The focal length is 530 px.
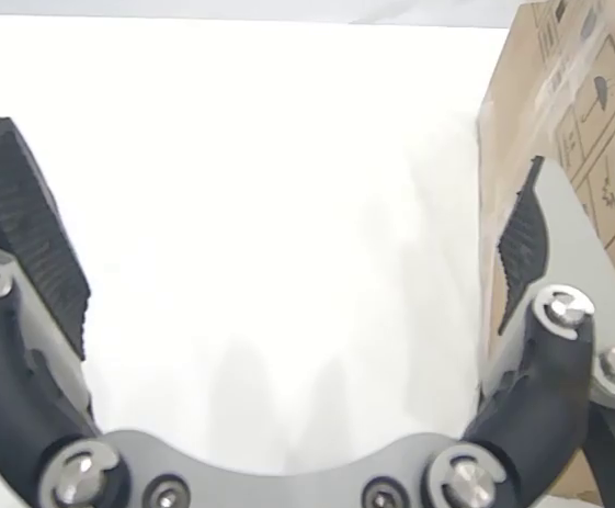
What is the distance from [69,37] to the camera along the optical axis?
38.3 centimetres

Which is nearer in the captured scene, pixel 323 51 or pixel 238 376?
pixel 238 376

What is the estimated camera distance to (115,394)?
0.797 ft

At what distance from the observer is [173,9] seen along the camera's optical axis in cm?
141.9

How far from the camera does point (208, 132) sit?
13.36 inches

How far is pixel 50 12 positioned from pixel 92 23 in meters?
1.214

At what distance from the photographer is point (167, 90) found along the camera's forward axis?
1.179 feet

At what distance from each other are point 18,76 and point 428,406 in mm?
342

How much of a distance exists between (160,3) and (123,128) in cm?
131.3

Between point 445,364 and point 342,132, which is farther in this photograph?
point 342,132

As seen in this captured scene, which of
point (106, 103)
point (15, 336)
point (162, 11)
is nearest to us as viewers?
point (15, 336)

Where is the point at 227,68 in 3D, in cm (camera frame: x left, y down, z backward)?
(6.0, -14.0, -38.0)

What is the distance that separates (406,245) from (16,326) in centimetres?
24.7

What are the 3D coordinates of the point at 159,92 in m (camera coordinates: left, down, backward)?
(0.106, -0.114, -0.357)

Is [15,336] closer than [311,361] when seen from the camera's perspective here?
Yes

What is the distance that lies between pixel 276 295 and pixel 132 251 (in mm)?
82

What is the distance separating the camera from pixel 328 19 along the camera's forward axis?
4.746ft

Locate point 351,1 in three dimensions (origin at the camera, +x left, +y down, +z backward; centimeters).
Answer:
(-14.4, -77.5, -152.1)

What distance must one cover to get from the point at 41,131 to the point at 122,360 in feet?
0.564

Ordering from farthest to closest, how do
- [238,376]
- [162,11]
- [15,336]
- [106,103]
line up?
[162,11]
[106,103]
[238,376]
[15,336]

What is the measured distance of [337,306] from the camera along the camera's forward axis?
27.8 cm

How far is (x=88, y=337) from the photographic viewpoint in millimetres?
256

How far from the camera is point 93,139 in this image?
326mm
